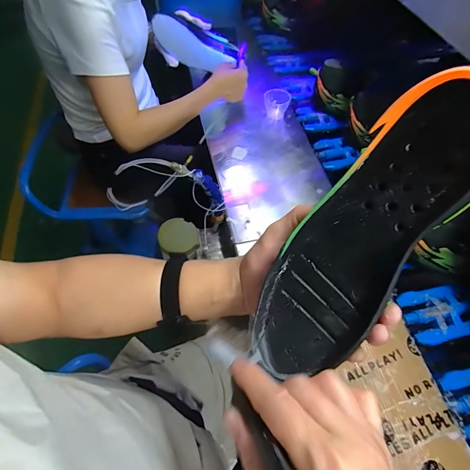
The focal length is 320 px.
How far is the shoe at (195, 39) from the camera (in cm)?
82.2
